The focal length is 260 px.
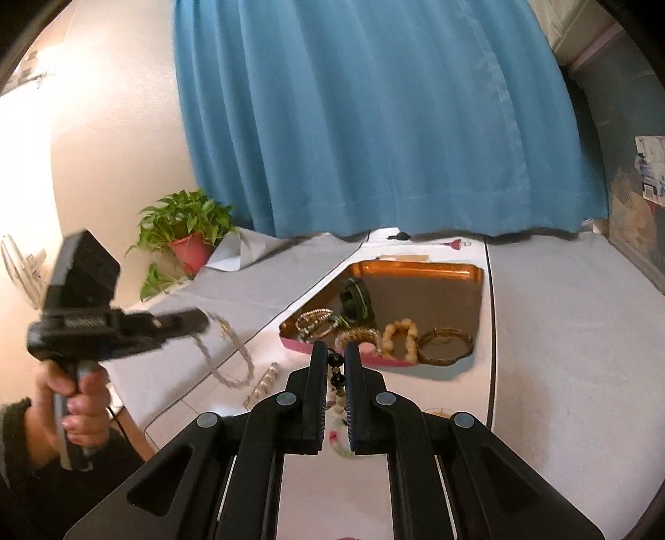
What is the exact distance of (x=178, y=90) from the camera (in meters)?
0.73

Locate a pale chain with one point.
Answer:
[226, 357]

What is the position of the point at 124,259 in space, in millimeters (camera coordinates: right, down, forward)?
(-743, -76, 687)

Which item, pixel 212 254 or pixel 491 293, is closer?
pixel 491 293

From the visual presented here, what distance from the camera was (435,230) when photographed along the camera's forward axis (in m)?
0.56

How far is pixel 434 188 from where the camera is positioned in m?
0.53

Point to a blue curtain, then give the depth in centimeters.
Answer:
(374, 124), 56.7 centimeters

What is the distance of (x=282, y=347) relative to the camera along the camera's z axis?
12.93 inches

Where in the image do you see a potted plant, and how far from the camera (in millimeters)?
(189,249), 724 millimeters

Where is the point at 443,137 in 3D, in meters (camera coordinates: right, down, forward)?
(0.243, -0.317, 0.464)

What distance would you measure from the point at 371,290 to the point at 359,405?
0.35m

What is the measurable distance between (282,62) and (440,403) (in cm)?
92.4

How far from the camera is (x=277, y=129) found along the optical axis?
666 millimetres

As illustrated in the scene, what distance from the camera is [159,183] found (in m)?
0.78

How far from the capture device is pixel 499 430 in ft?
0.47

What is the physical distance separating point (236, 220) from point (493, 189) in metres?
0.81

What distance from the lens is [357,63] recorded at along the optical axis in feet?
1.61

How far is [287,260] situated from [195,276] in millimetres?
351

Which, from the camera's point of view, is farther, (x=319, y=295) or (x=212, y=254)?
(x=212, y=254)

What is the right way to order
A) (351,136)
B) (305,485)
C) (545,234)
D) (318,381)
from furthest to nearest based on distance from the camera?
(351,136)
(545,234)
(305,485)
(318,381)
